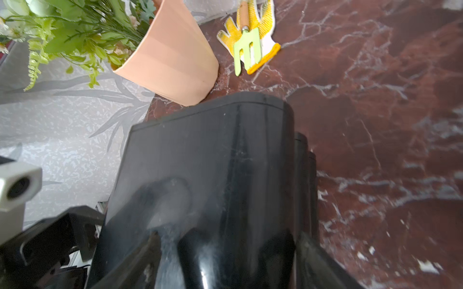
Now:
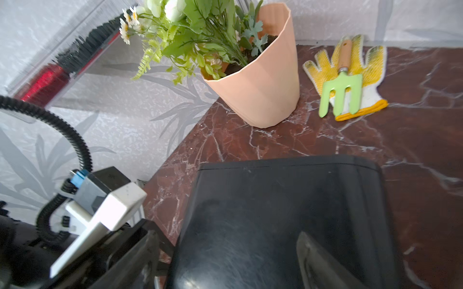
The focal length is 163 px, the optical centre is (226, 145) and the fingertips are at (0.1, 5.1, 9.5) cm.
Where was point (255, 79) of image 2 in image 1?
[157, 55]
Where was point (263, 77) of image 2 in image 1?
[165, 51]
